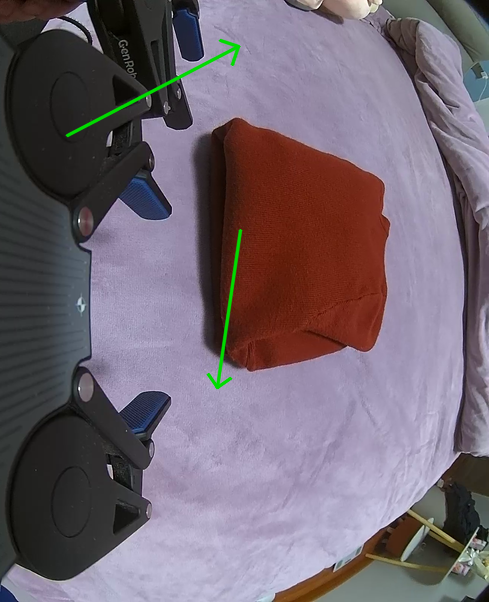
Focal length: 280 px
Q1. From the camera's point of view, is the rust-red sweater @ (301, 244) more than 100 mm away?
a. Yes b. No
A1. a

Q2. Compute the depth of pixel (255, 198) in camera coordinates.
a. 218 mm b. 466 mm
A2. a

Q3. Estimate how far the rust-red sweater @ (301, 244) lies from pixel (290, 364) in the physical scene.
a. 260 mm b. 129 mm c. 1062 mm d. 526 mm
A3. b

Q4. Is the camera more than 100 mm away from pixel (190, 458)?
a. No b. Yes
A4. b

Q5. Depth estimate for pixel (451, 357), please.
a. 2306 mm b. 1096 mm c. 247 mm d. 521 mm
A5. d

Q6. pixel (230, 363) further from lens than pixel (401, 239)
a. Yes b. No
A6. b

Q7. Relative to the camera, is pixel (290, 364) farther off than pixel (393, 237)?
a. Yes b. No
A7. b

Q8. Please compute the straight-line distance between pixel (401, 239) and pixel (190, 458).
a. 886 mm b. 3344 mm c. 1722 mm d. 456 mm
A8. d

